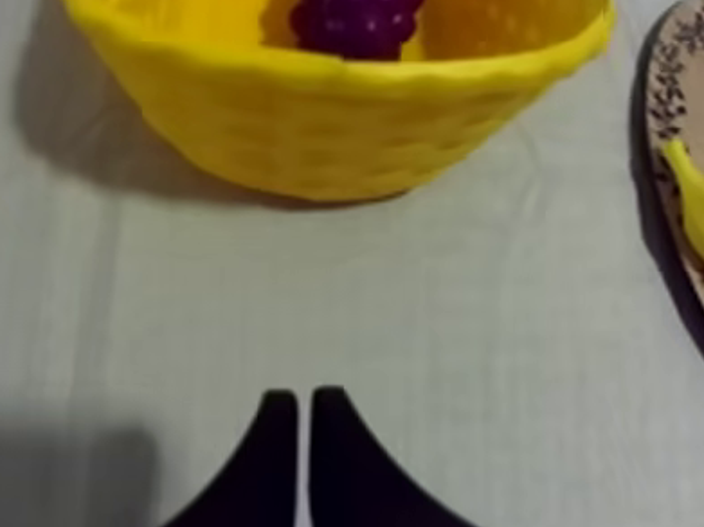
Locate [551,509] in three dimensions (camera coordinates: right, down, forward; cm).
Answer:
(8.5, 10.2, 27.1)

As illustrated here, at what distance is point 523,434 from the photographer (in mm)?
281

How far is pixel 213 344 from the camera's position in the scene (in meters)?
0.275

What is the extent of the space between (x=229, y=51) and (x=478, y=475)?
189 mm

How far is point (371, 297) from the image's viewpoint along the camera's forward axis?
0.292 meters

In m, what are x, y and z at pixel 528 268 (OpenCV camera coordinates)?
(0.080, 0.002, 0.308)

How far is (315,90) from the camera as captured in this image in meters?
0.202

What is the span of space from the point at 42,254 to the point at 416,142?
163 millimetres

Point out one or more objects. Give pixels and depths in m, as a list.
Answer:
- yellow basket (348, 123): 0.222 m

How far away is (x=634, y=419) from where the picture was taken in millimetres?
290

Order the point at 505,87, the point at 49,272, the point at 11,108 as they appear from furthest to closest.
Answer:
the point at 11,108
the point at 49,272
the point at 505,87

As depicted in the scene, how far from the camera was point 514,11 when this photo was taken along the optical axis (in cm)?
29.1

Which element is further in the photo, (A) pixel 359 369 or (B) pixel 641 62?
(B) pixel 641 62

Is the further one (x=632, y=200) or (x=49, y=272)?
(x=632, y=200)

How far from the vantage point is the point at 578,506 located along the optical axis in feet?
0.895

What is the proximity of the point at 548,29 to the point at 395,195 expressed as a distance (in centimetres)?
10.1

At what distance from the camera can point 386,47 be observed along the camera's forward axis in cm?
28.5

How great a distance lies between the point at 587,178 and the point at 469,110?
0.443 ft
